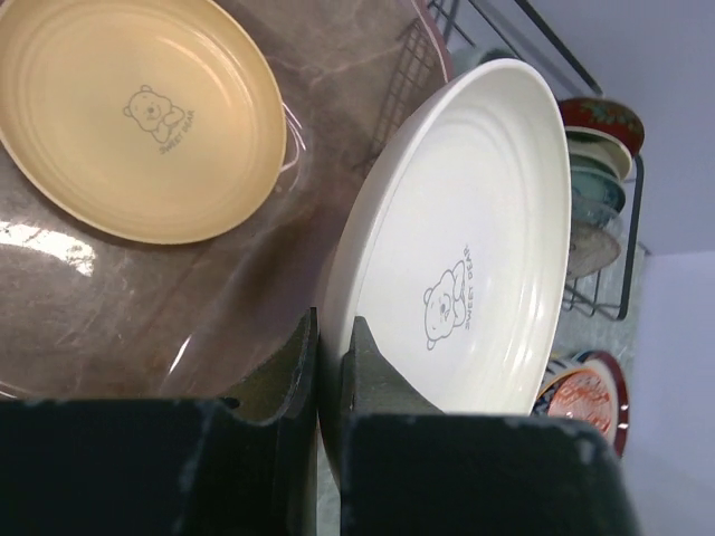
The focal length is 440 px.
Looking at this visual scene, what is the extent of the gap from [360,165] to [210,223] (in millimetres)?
186

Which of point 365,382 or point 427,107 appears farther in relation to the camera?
point 427,107

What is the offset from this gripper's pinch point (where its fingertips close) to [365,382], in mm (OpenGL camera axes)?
(8, -4, 63)

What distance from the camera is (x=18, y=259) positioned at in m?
0.284

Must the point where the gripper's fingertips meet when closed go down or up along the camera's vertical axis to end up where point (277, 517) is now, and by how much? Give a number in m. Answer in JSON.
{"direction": "down", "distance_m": 0.018}

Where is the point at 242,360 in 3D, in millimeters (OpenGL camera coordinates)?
(-96, -76, -372)

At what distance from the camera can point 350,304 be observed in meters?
0.111

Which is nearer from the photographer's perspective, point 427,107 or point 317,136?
point 427,107

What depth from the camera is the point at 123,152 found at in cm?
31.5

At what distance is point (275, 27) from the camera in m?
0.407

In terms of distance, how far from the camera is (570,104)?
0.495 metres

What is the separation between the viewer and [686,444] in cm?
75.7

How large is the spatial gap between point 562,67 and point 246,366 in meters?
0.496

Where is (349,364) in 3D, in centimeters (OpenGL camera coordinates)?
(-0.2, -2.1, -9.9)

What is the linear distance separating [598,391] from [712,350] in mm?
452

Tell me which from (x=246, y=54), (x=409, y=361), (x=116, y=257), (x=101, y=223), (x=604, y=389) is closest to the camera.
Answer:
(x=409, y=361)

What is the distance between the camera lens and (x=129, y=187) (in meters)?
0.313

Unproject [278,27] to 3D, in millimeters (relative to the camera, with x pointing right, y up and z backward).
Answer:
(-73, 229, -408)

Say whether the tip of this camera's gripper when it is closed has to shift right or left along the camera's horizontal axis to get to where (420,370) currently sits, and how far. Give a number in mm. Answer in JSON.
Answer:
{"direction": "right", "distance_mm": 34}

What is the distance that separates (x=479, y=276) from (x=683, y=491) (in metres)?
0.811

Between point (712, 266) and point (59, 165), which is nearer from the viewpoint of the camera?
point (59, 165)

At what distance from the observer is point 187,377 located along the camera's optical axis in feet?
1.129

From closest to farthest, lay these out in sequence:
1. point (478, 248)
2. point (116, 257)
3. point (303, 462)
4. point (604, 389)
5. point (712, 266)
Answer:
point (303, 462) < point (478, 248) < point (116, 257) < point (604, 389) < point (712, 266)

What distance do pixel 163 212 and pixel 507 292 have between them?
24.3 centimetres

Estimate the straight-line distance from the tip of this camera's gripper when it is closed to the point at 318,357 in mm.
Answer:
48

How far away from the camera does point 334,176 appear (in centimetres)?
43.8

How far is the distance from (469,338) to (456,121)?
0.356 ft
